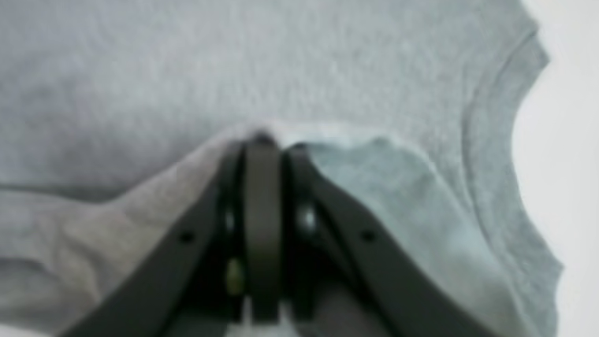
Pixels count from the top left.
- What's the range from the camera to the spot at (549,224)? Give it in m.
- 0.256 m
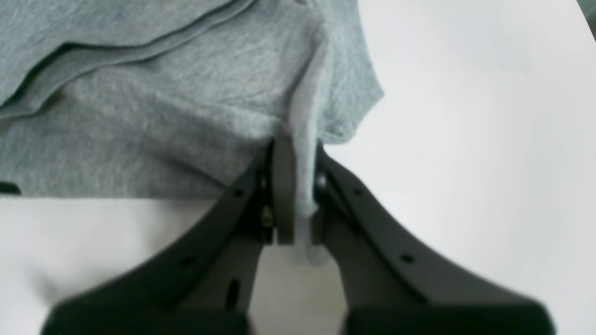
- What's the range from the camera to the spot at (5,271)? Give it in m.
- 0.122 m
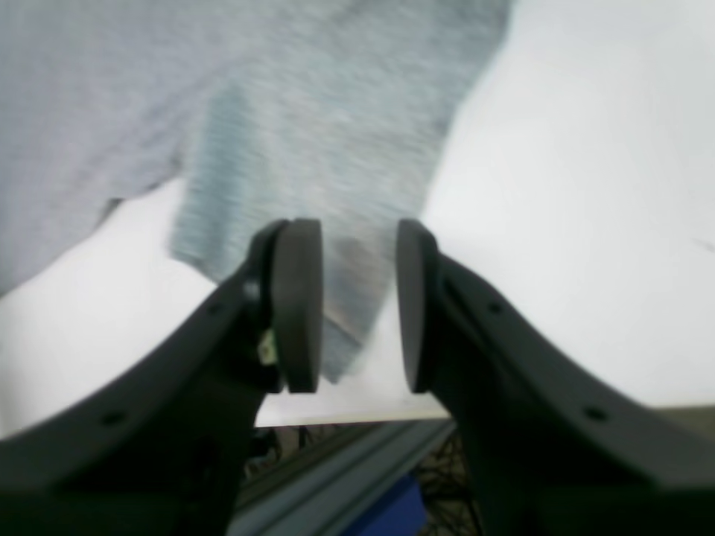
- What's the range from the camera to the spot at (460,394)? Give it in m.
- 0.081 m
